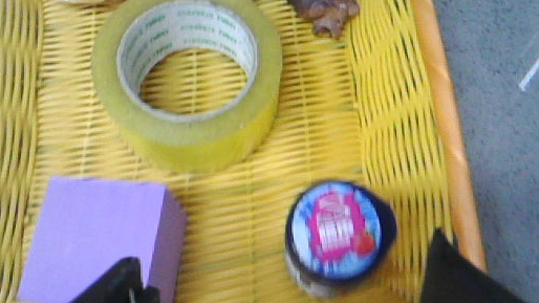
> To move the purple block at <94, 221> closer to the middle of the picture, which way would it have to go, right or left?
Right
> The purple block at <94, 221> would fall on which page of a book spread, right or left, if the image is printed as-is?
Left
> Suppose a fan blew on the yellow basket at <367, 113> from the side that faces away from the centre of the picture. Which way would it get pushed, left or right?
Left
